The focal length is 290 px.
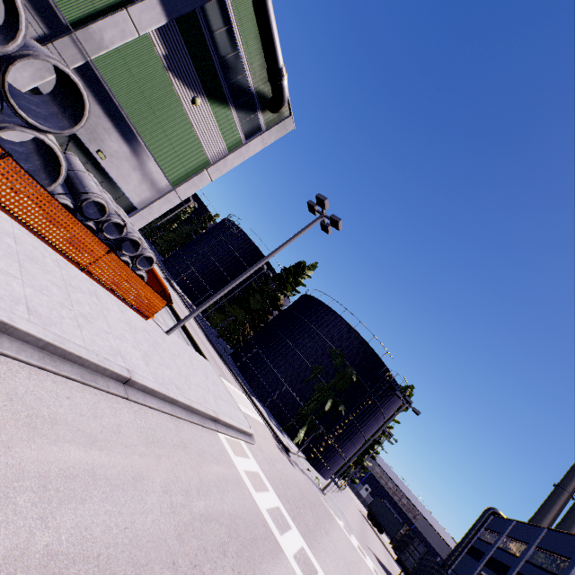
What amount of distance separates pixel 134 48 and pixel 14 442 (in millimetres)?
17168

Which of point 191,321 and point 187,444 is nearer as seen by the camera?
point 187,444

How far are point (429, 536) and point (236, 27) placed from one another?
8751 centimetres

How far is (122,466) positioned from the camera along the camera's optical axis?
4.89 m

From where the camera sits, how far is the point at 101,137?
14.8 meters

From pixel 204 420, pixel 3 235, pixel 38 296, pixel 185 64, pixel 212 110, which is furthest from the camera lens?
pixel 212 110

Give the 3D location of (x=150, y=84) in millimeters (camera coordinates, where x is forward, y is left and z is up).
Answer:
(14820, 7063, 10490)

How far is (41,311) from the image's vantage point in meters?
5.50

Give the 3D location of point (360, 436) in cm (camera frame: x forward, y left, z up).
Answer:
(3078, -784, -1592)

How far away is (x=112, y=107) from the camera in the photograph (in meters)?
14.4

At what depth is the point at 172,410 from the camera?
8.19 m

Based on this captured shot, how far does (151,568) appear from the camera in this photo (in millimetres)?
3975

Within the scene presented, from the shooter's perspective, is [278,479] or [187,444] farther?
[278,479]

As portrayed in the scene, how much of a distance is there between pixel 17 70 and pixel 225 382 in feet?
61.2

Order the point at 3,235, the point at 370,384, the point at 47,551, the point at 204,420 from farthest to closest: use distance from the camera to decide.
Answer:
the point at 370,384
the point at 204,420
the point at 3,235
the point at 47,551

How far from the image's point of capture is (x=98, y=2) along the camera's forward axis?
1216 centimetres

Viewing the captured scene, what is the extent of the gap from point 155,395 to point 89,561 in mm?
4659

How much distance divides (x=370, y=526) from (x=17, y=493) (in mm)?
53292

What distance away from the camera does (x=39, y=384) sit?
4559 mm

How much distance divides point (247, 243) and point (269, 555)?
37.9 m

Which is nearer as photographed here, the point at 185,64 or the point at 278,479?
the point at 278,479

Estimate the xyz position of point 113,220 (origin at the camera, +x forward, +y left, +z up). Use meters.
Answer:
(11.81, 7.14, 2.75)

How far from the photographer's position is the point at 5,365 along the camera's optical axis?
4.23 meters
